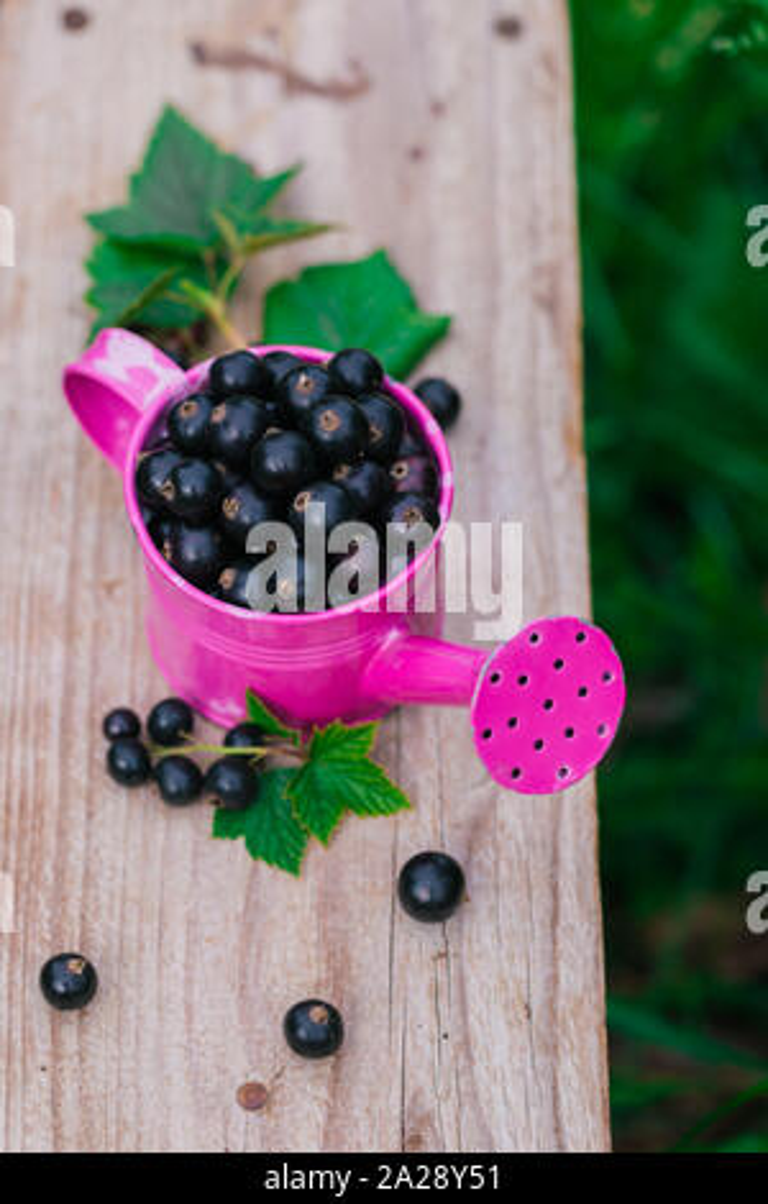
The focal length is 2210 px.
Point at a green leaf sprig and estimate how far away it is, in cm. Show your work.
Position in the image: (305, 787)
Endpoints: (213, 821), (375, 762)
Span in pixels = √((375 − 213)² + (821 − 762)²) = 172 px
True span ≈ 2.9 cm
Distance = focal length × true span ÷ span in pixels = 2210 × 2.9 ÷ 172 = 37.3 cm
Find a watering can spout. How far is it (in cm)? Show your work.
Position in the image: (518, 698)
Endpoints: (369, 664), (618, 721)
Span in pixels = √((618 − 369)² + (721 − 664)²) = 255 px
True span ≈ 4.0 cm
Distance = focal length × true span ÷ span in pixels = 2210 × 4.0 ÷ 255 = 34.7 cm
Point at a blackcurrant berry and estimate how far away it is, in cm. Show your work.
Position in the image: (431, 887)
Endpoints: (421, 918), (441, 854)
Span in pixels = √((441 − 421)² + (918 − 854)²) = 67 px
True span ≈ 1.1 cm
Distance = focal length × true span ÷ span in pixels = 2210 × 1.1 ÷ 67 = 36.3 cm
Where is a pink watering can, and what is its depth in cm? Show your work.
Position in the image: (357, 639)
Endpoints: (65, 388), (592, 767)
Span in pixels = √((592 − 65)² + (767 − 388)²) = 649 px
True span ≈ 10.7 cm
Distance = focal length × true span ÷ span in pixels = 2210 × 10.7 ÷ 649 = 36.4 cm
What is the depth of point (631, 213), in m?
0.565
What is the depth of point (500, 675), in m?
0.344
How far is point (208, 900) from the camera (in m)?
0.378
